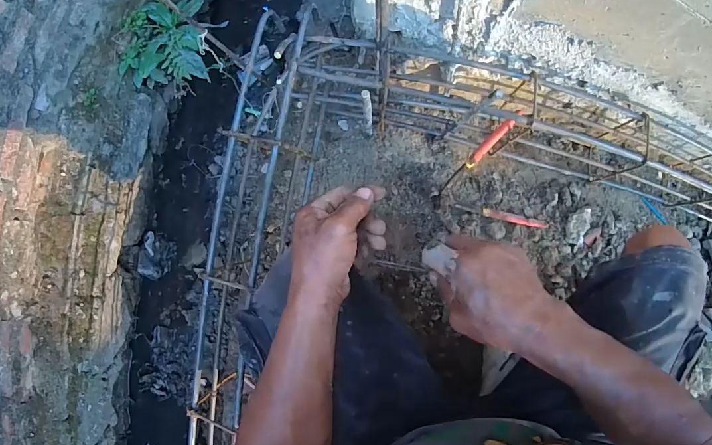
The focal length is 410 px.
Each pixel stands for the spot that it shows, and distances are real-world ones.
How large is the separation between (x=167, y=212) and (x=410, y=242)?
2.122ft

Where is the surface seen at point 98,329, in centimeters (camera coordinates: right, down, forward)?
(-56.4, 22.7, 74.6)

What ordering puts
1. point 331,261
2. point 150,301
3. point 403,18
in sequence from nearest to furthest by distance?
1. point 331,261
2. point 403,18
3. point 150,301

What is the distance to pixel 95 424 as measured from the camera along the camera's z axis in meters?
0.731

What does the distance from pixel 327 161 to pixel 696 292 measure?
1.986ft

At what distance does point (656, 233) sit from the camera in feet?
1.171

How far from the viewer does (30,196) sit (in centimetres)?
59.1

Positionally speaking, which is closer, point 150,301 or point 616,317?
point 616,317

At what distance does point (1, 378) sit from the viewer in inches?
20.16

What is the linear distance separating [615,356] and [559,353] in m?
0.051

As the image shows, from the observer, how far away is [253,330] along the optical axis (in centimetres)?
43.0

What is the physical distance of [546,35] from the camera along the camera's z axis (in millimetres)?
476

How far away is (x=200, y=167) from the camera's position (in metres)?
0.983

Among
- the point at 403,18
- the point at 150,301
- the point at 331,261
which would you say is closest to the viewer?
the point at 331,261

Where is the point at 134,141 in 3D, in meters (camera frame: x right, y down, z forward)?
(-0.494, -0.189, 0.811)

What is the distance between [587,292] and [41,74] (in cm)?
91.3

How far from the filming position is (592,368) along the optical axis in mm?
262

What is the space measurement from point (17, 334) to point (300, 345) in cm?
66.0

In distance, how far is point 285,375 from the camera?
1.105ft

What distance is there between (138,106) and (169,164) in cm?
22.6

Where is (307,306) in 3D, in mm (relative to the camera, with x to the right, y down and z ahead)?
(-41, 71, 342)

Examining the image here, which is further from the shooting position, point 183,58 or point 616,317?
point 183,58
